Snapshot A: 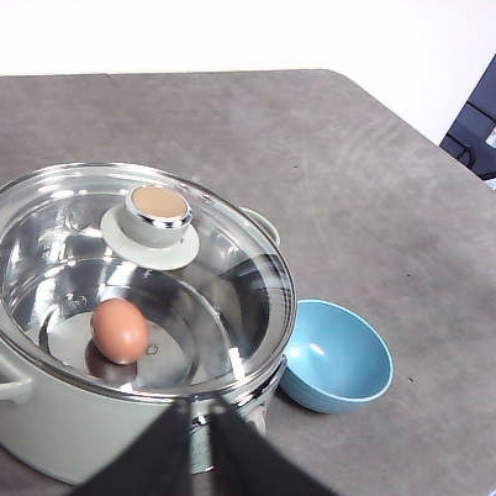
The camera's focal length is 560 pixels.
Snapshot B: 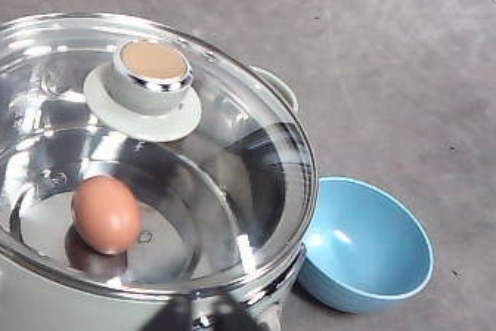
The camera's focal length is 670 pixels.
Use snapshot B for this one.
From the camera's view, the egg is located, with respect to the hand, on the left.
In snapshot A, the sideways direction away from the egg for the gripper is right.
